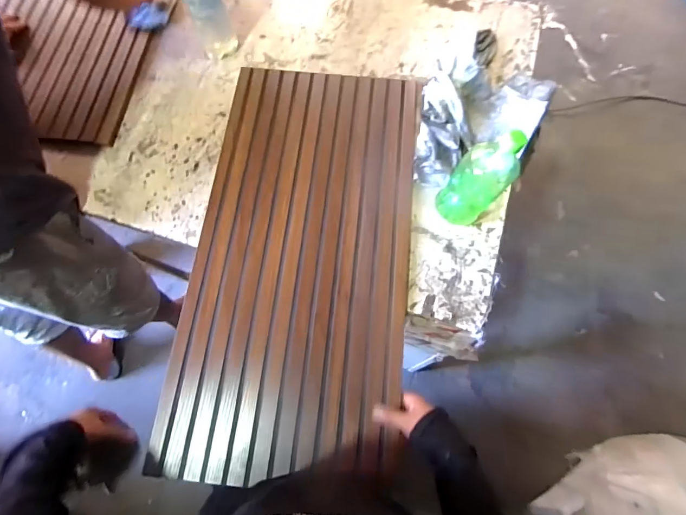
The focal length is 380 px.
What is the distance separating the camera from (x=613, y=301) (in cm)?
149.0

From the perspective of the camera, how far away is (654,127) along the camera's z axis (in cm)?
152.7

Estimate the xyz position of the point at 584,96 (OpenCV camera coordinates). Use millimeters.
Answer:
(1166, -777, 1811)

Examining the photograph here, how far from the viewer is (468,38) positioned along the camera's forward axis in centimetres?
78.4

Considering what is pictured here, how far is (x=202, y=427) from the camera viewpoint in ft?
1.858

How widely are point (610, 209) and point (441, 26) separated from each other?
1207mm

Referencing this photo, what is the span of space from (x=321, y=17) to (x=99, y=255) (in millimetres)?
717

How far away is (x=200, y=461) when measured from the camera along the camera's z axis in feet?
1.809

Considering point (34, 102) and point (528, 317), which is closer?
point (34, 102)

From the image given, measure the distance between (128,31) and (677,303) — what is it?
2082 mm

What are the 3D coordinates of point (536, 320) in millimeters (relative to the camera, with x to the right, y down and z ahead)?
(762, 247, 1483)

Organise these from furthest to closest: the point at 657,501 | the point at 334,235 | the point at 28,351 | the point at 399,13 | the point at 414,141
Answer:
the point at 28,351
the point at 657,501
the point at 399,13
the point at 414,141
the point at 334,235

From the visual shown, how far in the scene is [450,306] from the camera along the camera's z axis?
25.45 inches

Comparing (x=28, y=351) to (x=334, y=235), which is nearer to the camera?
(x=334, y=235)

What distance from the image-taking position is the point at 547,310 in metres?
1.482

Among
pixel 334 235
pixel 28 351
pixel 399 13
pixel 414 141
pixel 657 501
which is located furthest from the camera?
pixel 28 351

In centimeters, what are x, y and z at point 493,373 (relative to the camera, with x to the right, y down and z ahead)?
(59.3, 45.4, 147.6)

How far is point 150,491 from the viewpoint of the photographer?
1270mm

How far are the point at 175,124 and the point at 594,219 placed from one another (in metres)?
1.645

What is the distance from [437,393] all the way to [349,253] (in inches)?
38.75

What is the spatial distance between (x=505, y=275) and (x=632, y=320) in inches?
20.86

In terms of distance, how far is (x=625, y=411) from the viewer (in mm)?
1402

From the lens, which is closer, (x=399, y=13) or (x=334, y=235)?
(x=334, y=235)
